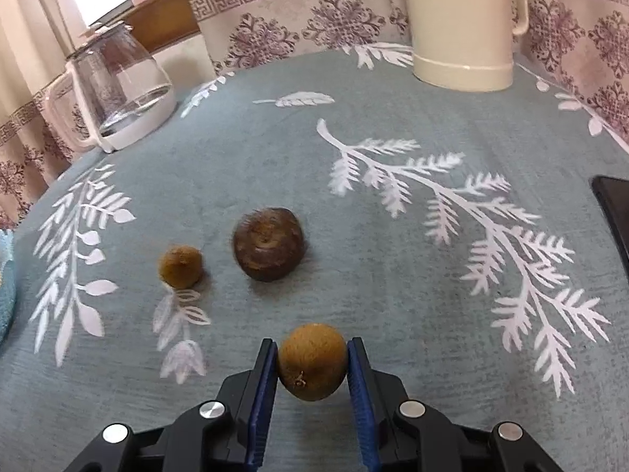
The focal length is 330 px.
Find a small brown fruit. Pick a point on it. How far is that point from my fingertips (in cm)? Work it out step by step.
Where the fingertips would meet: at (315, 354), depth: about 12.9 cm
Small brown fruit: at (181, 265), depth: about 17.8 cm
Ahead = object depth - fingertip depth = 17.8 - 12.9 = 4.9 cm
Right of the fingertips: about -7.7 cm
Down from the fingertips: about -3.6 cm
Straight-line distance = sqrt(ahead^2 + right^2 + down^2) = sqrt(4.9^2 + (-7.7)^2 + (-3.6)^2) = 9.8 cm
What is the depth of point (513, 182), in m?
0.18
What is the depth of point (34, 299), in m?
0.23
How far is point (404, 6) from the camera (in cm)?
41.2
